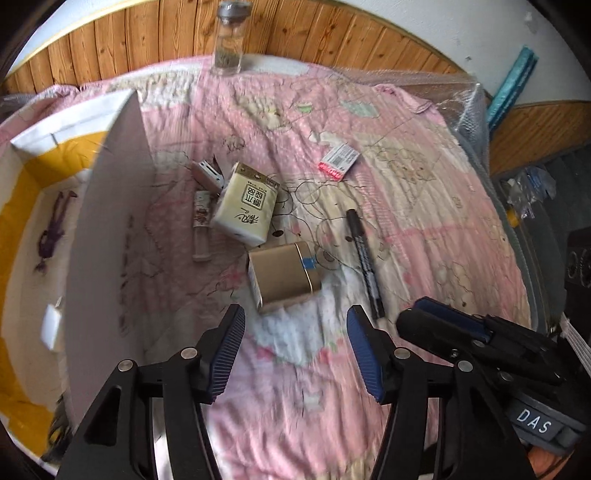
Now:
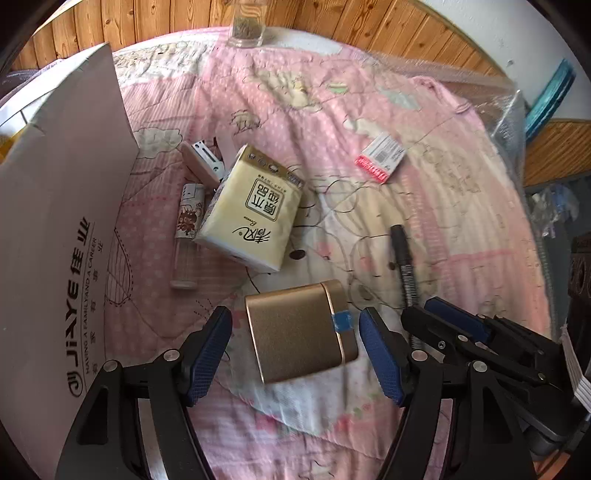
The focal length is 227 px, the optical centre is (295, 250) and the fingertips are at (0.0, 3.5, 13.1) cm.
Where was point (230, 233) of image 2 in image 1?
[233, 218]
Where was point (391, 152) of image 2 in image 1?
[346, 157]
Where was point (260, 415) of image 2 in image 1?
[259, 347]
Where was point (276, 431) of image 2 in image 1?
[272, 360]
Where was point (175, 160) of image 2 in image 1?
[185, 175]
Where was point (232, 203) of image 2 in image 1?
[233, 199]
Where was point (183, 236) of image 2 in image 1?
[199, 225]
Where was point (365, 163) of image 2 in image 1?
[324, 167]
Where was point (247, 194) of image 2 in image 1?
[242, 194]
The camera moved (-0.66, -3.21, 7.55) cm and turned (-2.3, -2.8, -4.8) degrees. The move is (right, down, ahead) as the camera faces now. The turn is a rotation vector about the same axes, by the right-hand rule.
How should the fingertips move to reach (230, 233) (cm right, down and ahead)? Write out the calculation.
Match in image 1: (233, 218)
Lens distortion: small
With the camera's turn undone = (233, 218) rotated by (2.3, 2.8, 4.8) degrees = (248, 204)
Disparity in y = 204 - 233 = -29 px
Pixels from centre = 204 - 250 = -46 px
Depth = (focal length * move down - pixels from centre * move ahead) / disparity = (227 * (-3.21) - (-46) * 7.55) / (-29) = (-728.67 - (-347.3)) / (-29) = -381.37 / (-29) = 13.2 cm
Right of the camera = (x - centre x) * depth / focal length = (230 - 295) * 13.2 / 227 = -3.8 cm
Down from the camera = (y - centre y) * depth / focal length = (233 - 250) * 13.2 / 227 = -1.0 cm
From the fingertips = (right, down, depth) - fingertips = (-3.8, -1.0, 13.2) - (0.0, 3.5, 13.1) = (-3.8, -4.5, 0.1) cm
If I closed now, would that point be between the fingertips? no
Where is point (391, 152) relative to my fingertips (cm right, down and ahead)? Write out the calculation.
Match in image 1: (346, 157)
Lens distortion: too large to triangulate
Depth by eye ~ 21.8 cm
Right of the camera ~ 10.6 cm
Down from the camera ~ -10.8 cm
From the fingertips = (right, down, depth) - fingertips = (10.6, -10.8, 21.8) - (0.0, 3.5, 13.1) = (10.6, -14.3, 8.7) cm
If I closed now, would that point be between the fingertips? no
